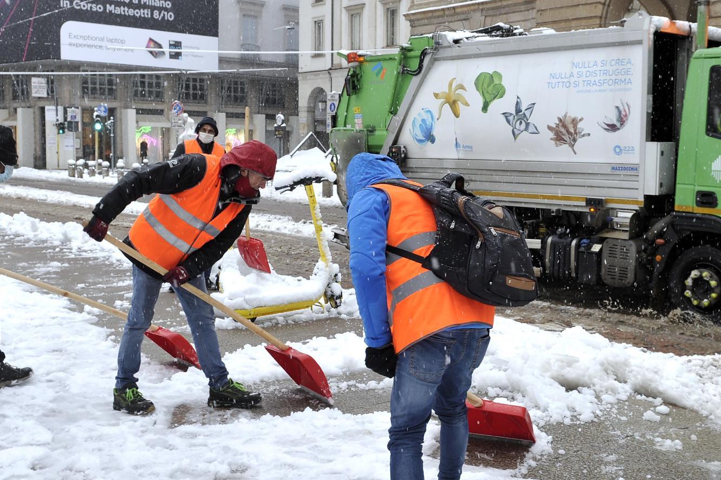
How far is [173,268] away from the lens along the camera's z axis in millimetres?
5439

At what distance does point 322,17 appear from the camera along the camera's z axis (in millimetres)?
47538

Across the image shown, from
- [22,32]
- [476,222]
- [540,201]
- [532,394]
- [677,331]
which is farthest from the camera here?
[22,32]

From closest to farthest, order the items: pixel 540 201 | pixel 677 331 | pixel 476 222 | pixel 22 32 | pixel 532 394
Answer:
pixel 476 222
pixel 532 394
pixel 677 331
pixel 540 201
pixel 22 32

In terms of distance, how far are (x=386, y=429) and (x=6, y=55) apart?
157ft

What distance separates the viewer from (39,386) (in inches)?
238

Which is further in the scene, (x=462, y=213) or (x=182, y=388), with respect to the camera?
(x=182, y=388)

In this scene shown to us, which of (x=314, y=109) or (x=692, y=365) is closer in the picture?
(x=692, y=365)

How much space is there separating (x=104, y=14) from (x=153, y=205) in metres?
45.1

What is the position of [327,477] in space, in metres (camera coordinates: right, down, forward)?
(-0.16, 1.20, 4.37)

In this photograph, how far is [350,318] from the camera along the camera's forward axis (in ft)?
28.4

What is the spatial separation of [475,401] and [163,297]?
19.6 ft

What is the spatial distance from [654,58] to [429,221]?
6515 millimetres

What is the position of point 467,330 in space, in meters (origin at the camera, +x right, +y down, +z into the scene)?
(0.42, 0.35, 3.36)

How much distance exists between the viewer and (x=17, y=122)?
49.5 meters

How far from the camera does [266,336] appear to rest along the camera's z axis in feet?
19.2

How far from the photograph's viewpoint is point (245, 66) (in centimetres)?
5552

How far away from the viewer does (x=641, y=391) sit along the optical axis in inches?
231

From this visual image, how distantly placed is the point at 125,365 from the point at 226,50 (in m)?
51.6

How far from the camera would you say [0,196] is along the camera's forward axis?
2551 cm

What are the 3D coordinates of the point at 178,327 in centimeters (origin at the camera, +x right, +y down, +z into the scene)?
(-170, 82, 815)

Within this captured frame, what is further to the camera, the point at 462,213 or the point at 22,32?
the point at 22,32

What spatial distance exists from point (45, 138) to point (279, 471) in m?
47.9
